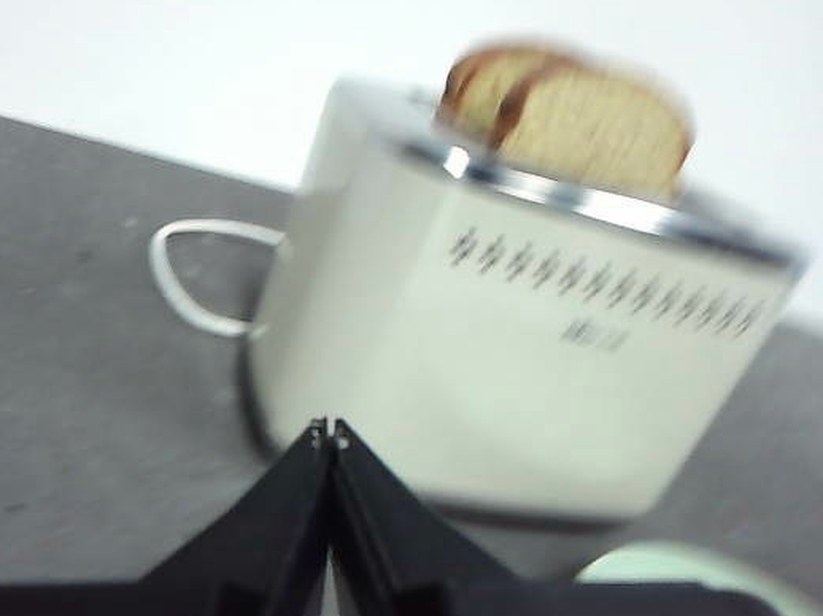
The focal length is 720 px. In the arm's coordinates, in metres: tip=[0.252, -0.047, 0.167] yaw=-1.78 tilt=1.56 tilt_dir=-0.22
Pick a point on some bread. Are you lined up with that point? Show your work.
Bread: pixel (587, 126)
Where the gripper would land if lowered vertically: below the picture
Error right in the picture ~ 0.124 m
Error up in the picture ~ 0.278 m
Picture right, in the arm's axes = (cos(yaw), sin(yaw)) = (cos(-1.78), sin(-1.78)) = (-0.208, -0.978)
Picture up, in the arm's axes = (-sin(yaw), cos(yaw)) = (0.978, -0.208)
Move = error right * picture right + error up * picture up = 0.124 * (-0.208, -0.978) + 0.278 * (0.978, -0.208) = (0.246, -0.179) m
Goal = tip + move = (0.252, -0.047) + (0.246, -0.179) = (0.498, -0.226) m
Distance to move = sqrt(0.246**2 + (-0.179)**2) = 0.304 m
Lined up (within 0.02 m)? 0.304 >= 0.02, so no
